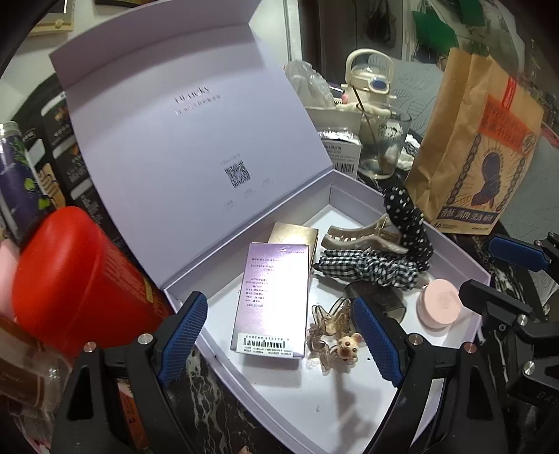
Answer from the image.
I'd like the distance from the camera to the spot at (117, 198). (Unit: mm)
131 millimeters
Which is closest to the camera between the spot at (252, 292) and the spot at (249, 219)?
the spot at (252, 292)
When you look at this photo, can you tell me which of the two, the spot at (356, 173) or the spot at (103, 224), is positioned farther away from the camera that took it?
the spot at (356, 173)
Between the spot at (182, 354) and the spot at (271, 237), which is at greater depth?
the spot at (271, 237)
